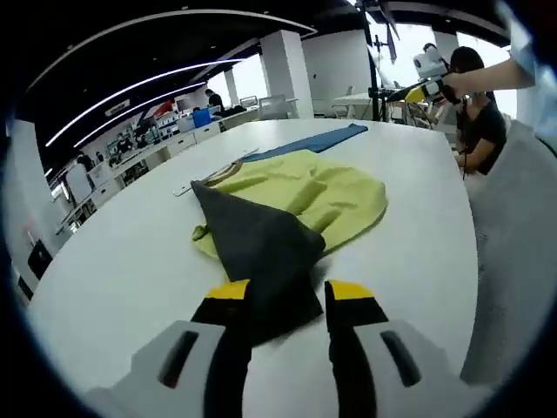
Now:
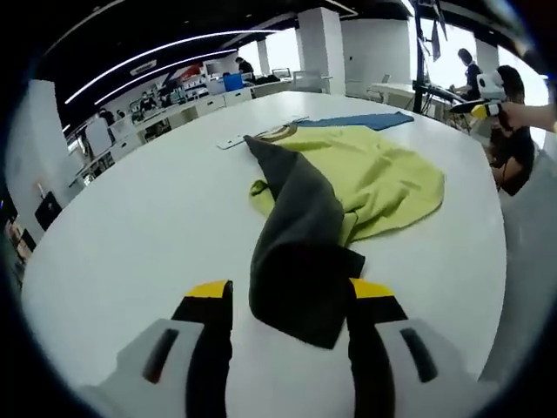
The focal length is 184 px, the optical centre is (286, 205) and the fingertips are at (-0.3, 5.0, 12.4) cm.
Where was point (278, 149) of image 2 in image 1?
[216, 192]
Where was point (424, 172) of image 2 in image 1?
[360, 188]
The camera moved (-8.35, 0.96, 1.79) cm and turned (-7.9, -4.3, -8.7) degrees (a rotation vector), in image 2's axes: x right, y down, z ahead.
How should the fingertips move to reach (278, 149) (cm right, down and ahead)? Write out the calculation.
Match in image 1: (216, 192)
Lens distortion: too large to triangulate
Depth ≈ 29.2 cm
Right of the camera ≈ -1.3 cm
Down from the camera ≈ -9.1 cm
From the fingertips = (right, down, depth) - fingertips = (-1.3, -9.1, 29.2) - (-0.3, 5.0, 12.4) = (-1.0, -14.1, 16.8) cm
Would the fingertips close on that exact spot? no
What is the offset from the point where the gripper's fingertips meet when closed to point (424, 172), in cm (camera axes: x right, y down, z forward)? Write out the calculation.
Match in image 1: (360, 188)
Lens distortion: too large to triangulate
Depth ≈ 23.2 cm
Right of the camera ≈ 22.2 cm
Down from the camera ≈ -5.2 cm
From the fingertips = (right, down, depth) - fingertips = (22.2, -5.2, 23.2) - (-0.3, 5.0, 12.4) = (22.5, -10.2, 10.8) cm
Would the fingertips close on that exact spot? no
